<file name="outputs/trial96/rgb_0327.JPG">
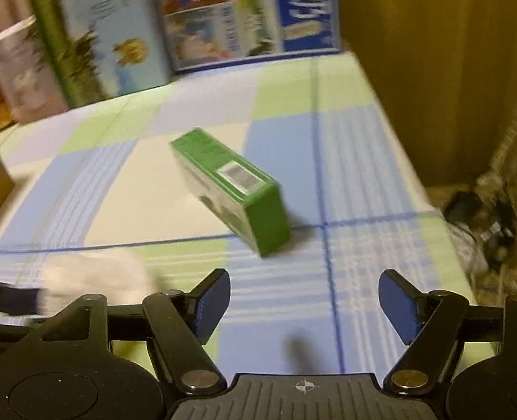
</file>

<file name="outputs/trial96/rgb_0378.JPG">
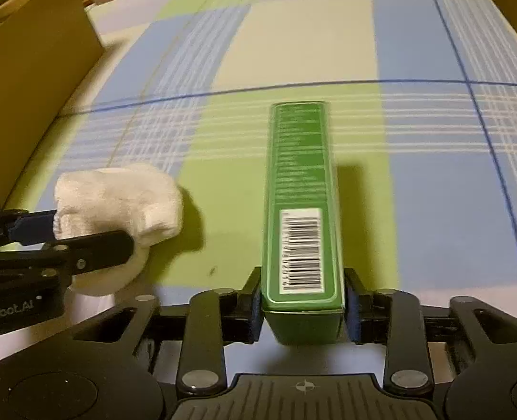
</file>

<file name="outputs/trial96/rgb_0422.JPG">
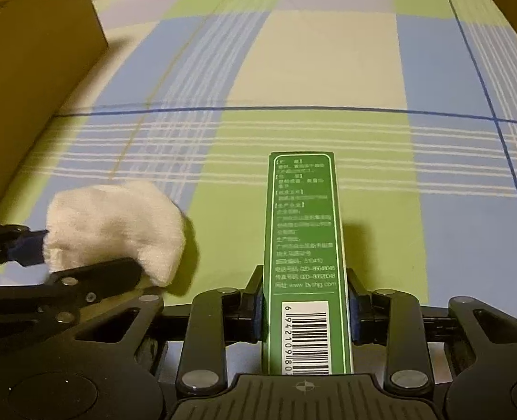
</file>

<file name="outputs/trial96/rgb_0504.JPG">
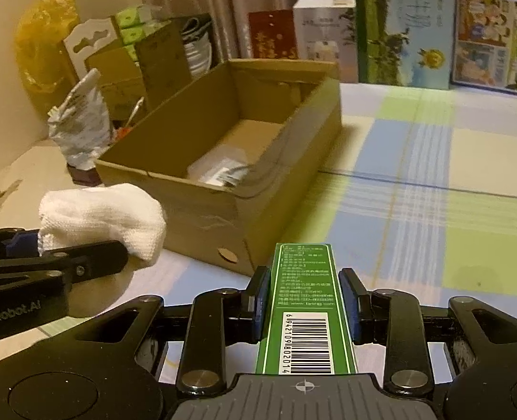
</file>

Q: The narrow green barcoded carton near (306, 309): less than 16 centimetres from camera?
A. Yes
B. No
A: A.
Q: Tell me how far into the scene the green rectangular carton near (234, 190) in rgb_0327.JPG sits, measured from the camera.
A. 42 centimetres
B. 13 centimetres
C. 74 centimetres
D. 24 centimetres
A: D.
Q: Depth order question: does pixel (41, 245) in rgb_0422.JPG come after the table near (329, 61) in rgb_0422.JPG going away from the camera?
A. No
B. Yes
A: A.
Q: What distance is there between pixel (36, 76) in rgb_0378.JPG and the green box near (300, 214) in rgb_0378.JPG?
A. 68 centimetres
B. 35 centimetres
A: B.
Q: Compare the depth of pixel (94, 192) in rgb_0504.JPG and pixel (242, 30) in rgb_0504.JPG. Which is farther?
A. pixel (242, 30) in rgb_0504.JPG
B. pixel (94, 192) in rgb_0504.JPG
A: A.
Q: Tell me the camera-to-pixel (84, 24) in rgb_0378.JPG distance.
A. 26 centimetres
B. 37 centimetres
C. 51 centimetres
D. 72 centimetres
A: B.
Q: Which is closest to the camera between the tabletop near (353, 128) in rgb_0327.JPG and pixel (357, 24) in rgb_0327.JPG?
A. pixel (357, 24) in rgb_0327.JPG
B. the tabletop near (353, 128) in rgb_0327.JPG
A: B.
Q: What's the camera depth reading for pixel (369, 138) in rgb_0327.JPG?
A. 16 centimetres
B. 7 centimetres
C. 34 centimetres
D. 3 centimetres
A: C.
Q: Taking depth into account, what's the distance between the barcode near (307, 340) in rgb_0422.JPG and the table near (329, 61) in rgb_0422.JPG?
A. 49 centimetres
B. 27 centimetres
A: B.
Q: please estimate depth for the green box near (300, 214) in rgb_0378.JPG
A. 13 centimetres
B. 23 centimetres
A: A.
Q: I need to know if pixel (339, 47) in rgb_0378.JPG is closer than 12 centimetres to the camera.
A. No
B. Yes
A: A.
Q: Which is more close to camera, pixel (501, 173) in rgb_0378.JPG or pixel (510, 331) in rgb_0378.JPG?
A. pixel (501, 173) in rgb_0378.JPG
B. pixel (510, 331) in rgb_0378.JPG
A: B.
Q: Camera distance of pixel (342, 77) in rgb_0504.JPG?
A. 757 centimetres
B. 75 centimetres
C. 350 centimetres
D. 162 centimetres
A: B.
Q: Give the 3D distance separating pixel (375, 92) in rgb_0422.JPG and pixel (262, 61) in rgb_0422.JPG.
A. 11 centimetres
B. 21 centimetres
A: A.
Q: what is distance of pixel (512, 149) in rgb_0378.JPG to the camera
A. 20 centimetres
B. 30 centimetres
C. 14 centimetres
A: A.
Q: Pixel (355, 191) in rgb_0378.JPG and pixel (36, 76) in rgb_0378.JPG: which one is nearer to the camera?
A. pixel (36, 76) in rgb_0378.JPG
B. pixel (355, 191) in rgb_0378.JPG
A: B.
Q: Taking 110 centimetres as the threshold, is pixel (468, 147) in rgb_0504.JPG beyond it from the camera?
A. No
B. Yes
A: A.
